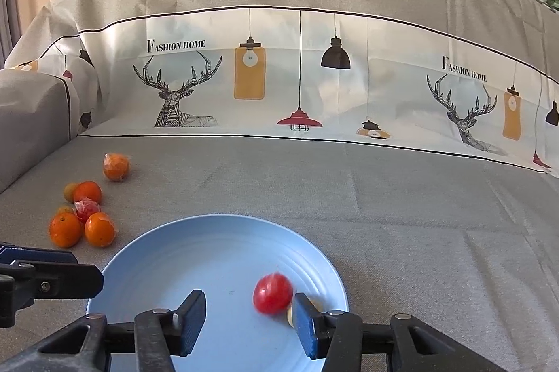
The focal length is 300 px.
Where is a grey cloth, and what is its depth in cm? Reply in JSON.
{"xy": [466, 245], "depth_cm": 27.9}
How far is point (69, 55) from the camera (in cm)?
48.1
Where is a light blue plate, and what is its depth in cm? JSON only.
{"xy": [221, 256], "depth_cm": 27.6}
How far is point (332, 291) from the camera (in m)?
0.223
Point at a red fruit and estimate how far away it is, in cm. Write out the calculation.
Position in the image: (273, 292)
Edge pixels: (253, 300), (292, 287)
Size in the image = sqrt((292 - 253)**2 + (300 - 287)**2) = 41 px
Actual size ~ 3.1 cm
Depth = focal length * actual size / size in the image = 300 * 3.1 / 41 = 22.7 cm
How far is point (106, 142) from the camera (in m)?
0.493
